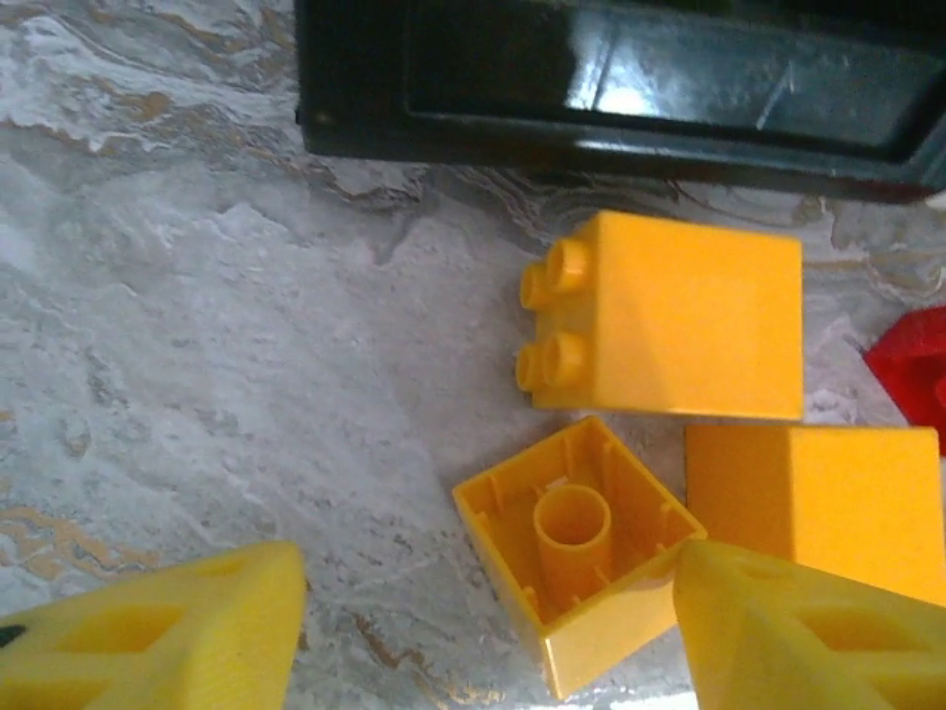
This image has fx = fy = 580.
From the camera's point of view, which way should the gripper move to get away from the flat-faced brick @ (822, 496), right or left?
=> Left
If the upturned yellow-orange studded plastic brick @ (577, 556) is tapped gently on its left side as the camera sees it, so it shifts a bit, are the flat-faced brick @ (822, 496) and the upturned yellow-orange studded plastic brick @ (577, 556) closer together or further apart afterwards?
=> Closer together
